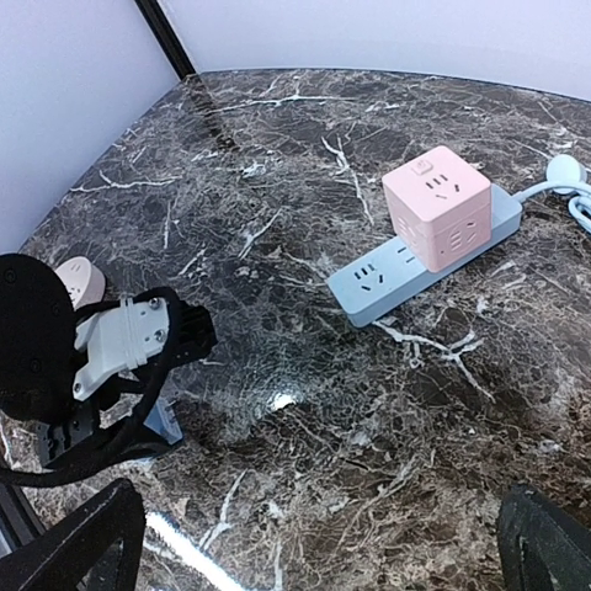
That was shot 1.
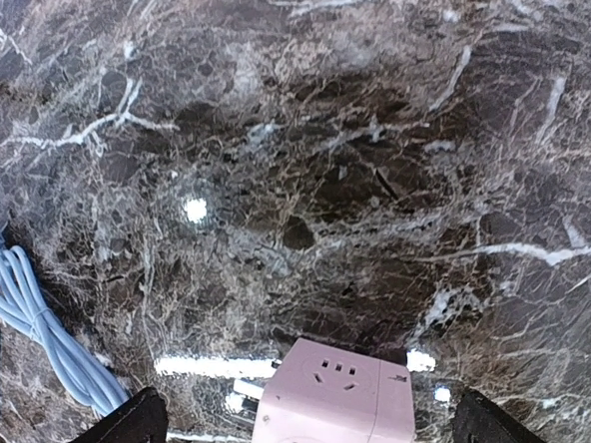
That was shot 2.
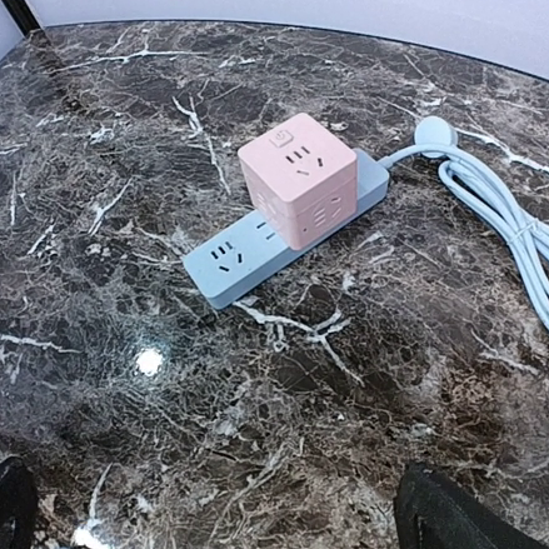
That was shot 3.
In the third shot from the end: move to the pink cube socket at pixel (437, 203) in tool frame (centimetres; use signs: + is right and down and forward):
[+7.6, -2.7, +20.8]
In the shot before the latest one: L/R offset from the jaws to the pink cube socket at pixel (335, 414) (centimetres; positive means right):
+0.9
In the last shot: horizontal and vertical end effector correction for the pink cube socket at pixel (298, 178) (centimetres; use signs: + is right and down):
[+4.9, -2.9]
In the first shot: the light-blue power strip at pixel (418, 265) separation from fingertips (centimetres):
24.9
